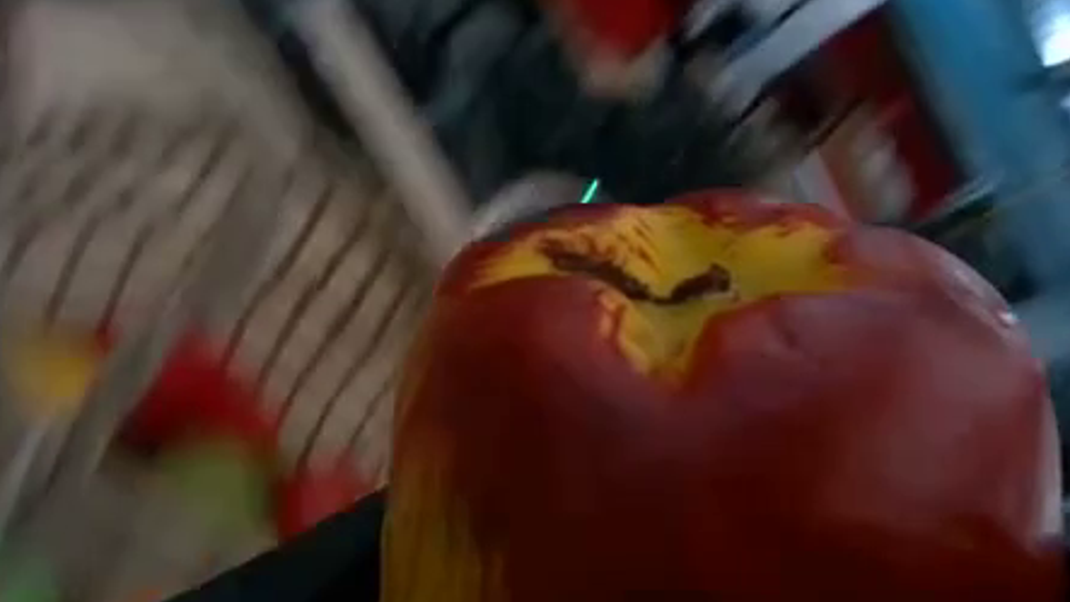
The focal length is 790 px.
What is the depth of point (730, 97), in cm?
262.3
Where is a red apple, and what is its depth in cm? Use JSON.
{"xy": [716, 501], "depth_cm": 6.6}
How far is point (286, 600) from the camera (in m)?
0.07
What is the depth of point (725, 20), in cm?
254.8
